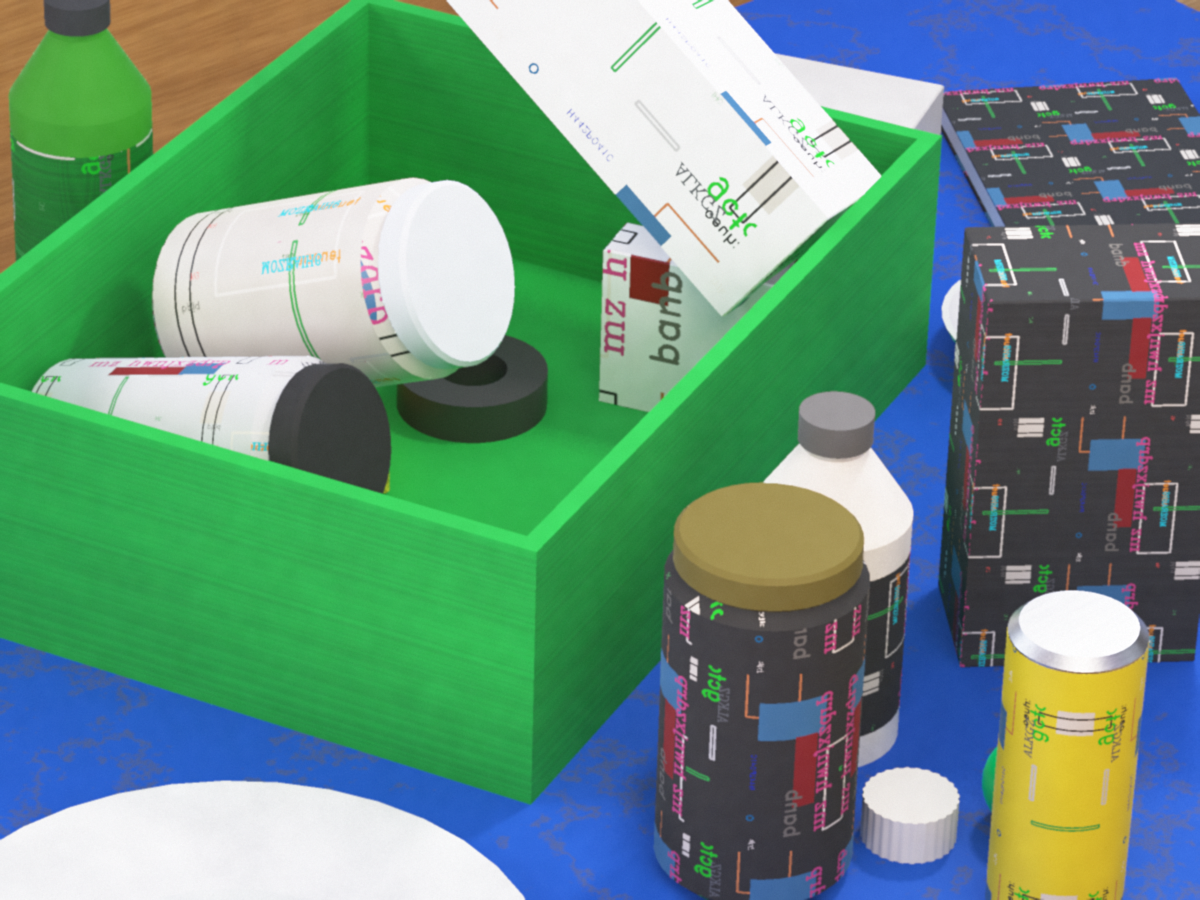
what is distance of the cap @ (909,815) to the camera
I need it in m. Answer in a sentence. It's 1.86 m away.
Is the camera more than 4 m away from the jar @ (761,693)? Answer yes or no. No
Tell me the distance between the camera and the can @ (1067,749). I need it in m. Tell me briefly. Estimated at 1.77 m.
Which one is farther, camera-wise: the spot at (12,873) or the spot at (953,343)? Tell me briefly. the spot at (953,343)
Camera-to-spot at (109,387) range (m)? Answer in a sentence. It's about 2.00 m away.
